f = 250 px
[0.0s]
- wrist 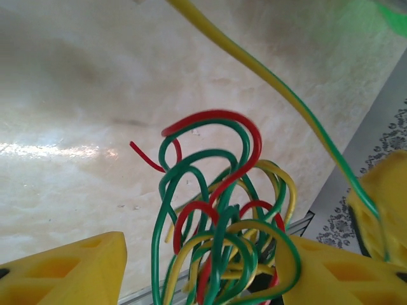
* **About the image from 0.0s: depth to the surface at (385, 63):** 45 cm
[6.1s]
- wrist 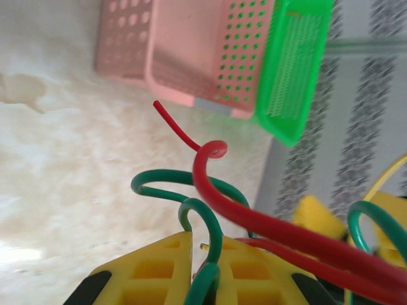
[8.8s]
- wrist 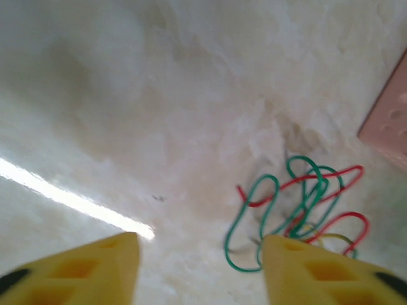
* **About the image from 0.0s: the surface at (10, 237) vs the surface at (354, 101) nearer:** The surface at (10, 237)
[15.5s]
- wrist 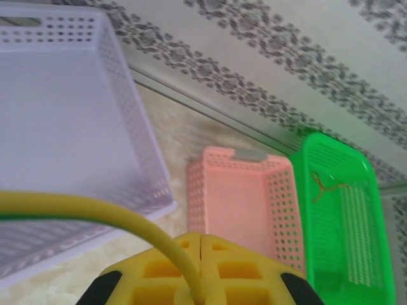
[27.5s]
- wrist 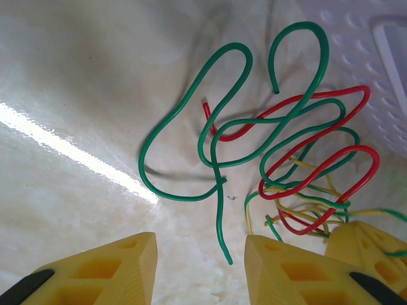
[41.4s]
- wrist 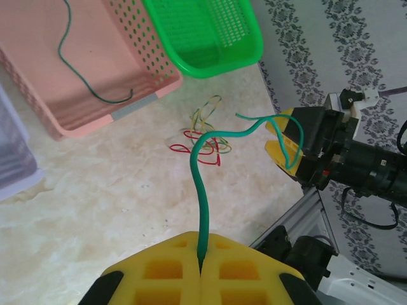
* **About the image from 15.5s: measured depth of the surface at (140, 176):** 43 cm
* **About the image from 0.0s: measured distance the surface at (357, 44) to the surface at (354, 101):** 14 cm
